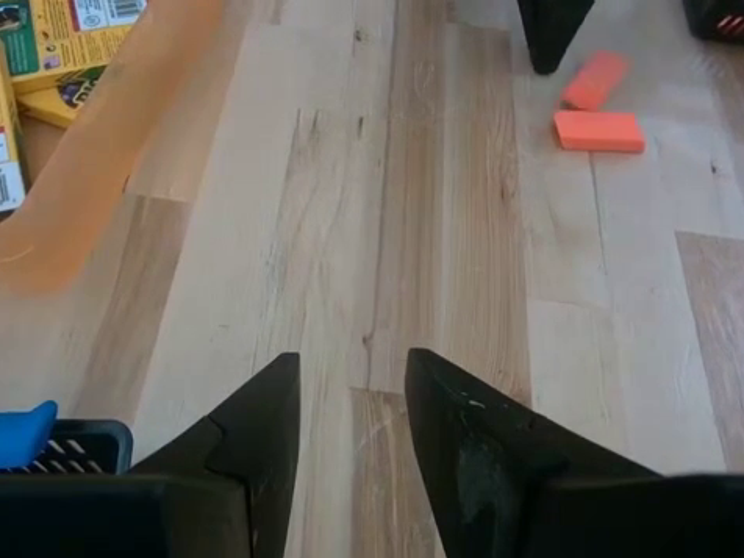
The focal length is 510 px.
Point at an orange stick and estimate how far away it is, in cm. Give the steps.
Location: (593, 132)
Endpoints: (556, 129), (640, 133)
Apparent size = √((640 - 556)² + (133 - 129)²) = 84 px
Physical size ≈ 5.1 cm
Depth = focal length · physical size / apparent size = 510 · 5.1 / 84 = 31.0 cm
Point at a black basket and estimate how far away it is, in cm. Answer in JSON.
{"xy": [88, 450], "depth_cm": 16.9}
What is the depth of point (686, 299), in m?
0.261
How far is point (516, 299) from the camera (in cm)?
25.5
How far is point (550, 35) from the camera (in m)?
0.320
